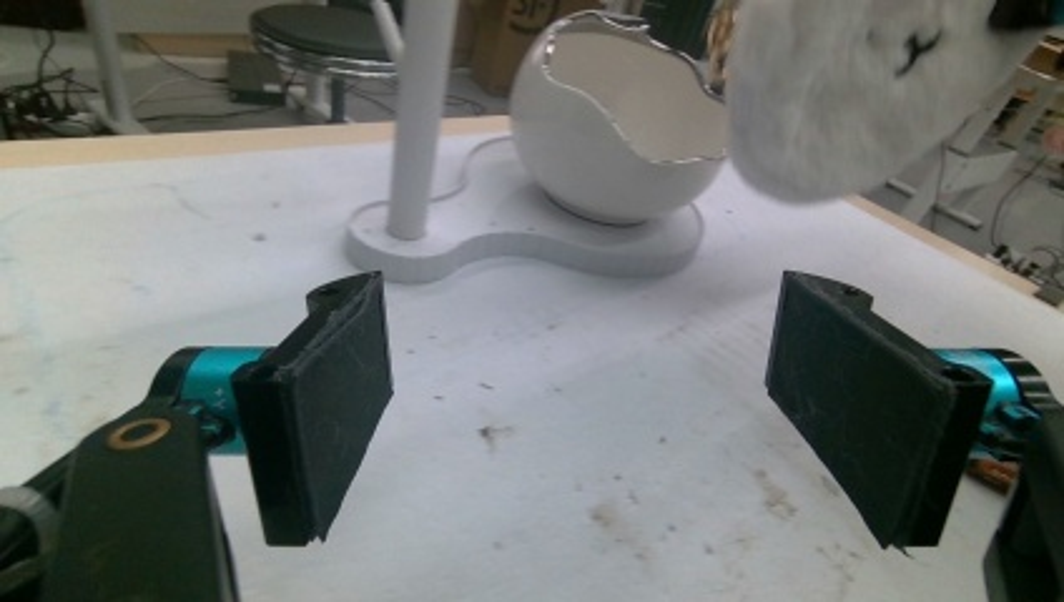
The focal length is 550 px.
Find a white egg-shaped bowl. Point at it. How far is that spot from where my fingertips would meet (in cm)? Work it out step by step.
Where the fingertips would meet: pixel (581, 331), depth: about 11.2 cm
White egg-shaped bowl: pixel (578, 94), depth: about 27.5 cm
Ahead = object depth - fingertip depth = 27.5 - 11.2 = 16.3 cm
Right of the fingertips: about 1.4 cm
Down from the fingertips: about -11.1 cm
Straight-line distance = sqrt(ahead^2 + right^2 + down^2) = sqrt(16.3^2 + 1.4^2 + (-11.1)^2) = 19.8 cm
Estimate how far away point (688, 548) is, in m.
0.18
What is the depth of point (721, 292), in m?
0.34
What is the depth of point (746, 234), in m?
0.43
